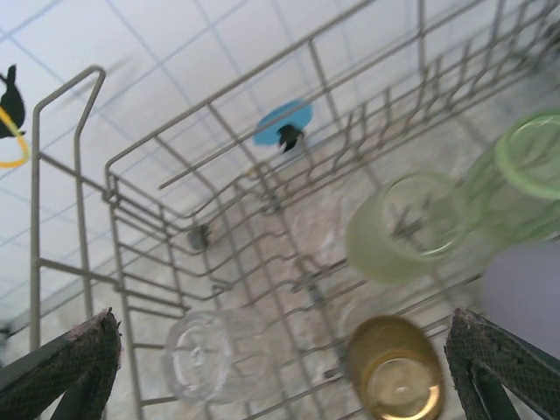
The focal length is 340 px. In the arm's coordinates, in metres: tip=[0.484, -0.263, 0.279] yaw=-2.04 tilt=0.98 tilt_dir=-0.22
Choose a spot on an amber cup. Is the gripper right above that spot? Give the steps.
Amber cup: pixel (394, 367)
Spot straight below the gripper: (366, 358)
Offset right in the picture ≈ 0.017 m
Offset up in the picture ≈ -0.006 m
Picture right, in the arm's axes = (cos(yaw), sin(yaw)) = (cos(-2.04), sin(-2.04)) = (-0.452, -0.892)
Picture up, in the arm's axes = (-sin(yaw), cos(yaw)) = (0.892, -0.452)
Move = offset right × picture right + offset up × picture up = 0.017 × (-0.452, -0.892) + (-0.006) × (0.892, -0.452) = (-0.013, -0.012) m
Goal = tip + move = (0.484, -0.263) + (-0.013, -0.012) = (0.471, -0.275) m
Distance to move = √((-0.013)² + (-0.012)²) = 0.018 m
Lined up (within 0.02 m)? 0.018 < 0.02, so yes
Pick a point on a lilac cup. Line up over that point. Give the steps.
Lilac cup: pixel (525, 280)
Spot straight below the gripper: (366, 358)
Offset right in the picture ≈ 0.108 m
Offset up in the picture ≈ 0.047 m
Picture right, in the arm's axes = (cos(yaw), sin(yaw)) = (cos(-2.04), sin(-2.04)) = (-0.452, -0.892)
Picture up, in the arm's axes = (-sin(yaw), cos(yaw)) = (0.892, -0.452)
Move = offset right × picture right + offset up × picture up = 0.108 × (-0.452, -0.892) + 0.047 × (0.892, -0.452) = (-0.007, -0.118) m
Goal = tip + move = (0.484, -0.263) + (-0.007, -0.118) = (0.477, -0.381) m
Distance to move = √((-0.007)² + (-0.118)²) = 0.118 m
Lined up to begin with (within 0.02 m)? 0.118 ≥ 0.02, so no
